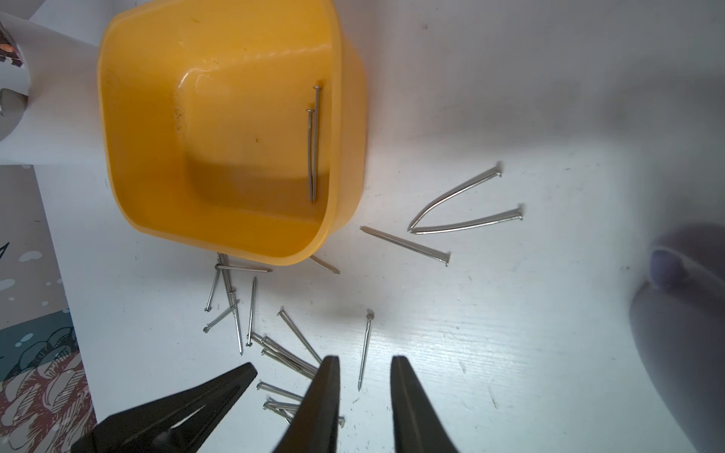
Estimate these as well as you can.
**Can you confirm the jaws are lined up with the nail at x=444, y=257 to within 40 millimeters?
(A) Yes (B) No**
(B)

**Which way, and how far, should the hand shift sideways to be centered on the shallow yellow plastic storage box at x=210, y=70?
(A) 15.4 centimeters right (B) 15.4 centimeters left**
(B)

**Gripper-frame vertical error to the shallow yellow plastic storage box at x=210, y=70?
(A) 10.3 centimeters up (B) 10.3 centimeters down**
(A)

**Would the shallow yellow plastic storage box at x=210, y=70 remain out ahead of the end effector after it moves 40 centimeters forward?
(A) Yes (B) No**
(B)

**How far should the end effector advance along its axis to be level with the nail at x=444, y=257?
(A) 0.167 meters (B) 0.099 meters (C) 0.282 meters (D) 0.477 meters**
(B)

